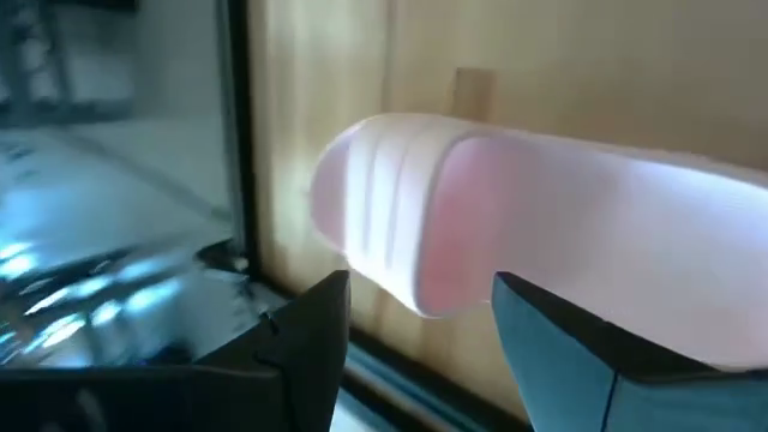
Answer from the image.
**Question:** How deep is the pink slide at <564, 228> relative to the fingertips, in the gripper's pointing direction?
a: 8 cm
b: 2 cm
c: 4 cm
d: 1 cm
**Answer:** a: 8 cm

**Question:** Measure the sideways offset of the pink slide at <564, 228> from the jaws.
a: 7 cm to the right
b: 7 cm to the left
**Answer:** a: 7 cm to the right

